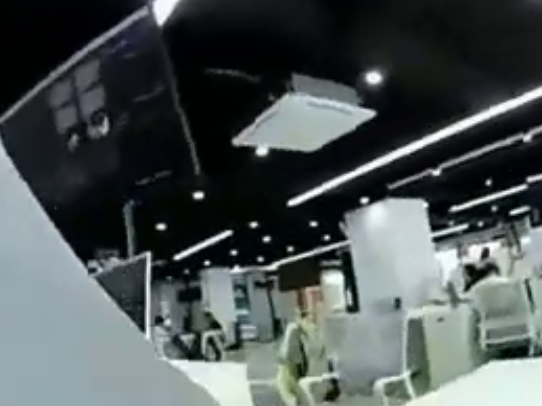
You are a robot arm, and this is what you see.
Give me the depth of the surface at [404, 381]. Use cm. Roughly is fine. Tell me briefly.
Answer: Its depth is about 213 centimeters.
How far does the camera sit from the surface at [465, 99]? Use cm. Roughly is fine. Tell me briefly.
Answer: About 408 centimeters.
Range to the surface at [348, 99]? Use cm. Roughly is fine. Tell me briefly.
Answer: The camera is 351 centimeters from the surface at [348, 99].
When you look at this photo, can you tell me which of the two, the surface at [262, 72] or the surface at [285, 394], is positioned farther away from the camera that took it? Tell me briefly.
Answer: Looks like the surface at [262, 72].
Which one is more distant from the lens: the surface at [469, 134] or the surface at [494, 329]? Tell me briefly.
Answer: That would be the surface at [469, 134].
